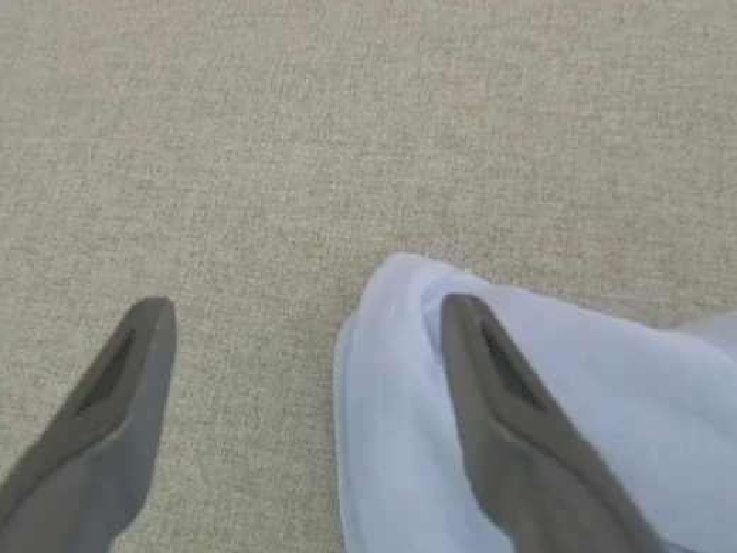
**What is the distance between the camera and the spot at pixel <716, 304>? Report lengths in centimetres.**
roughly 19.9 centimetres

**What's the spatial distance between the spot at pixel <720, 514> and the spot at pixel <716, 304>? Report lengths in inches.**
roughly 2.7 inches

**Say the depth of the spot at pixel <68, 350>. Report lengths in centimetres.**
roughly 20.4 centimetres

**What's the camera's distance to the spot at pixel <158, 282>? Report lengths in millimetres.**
roughly 212 millimetres

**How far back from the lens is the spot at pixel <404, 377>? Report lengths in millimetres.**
roughly 172 millimetres

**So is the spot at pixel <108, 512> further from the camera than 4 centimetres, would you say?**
yes

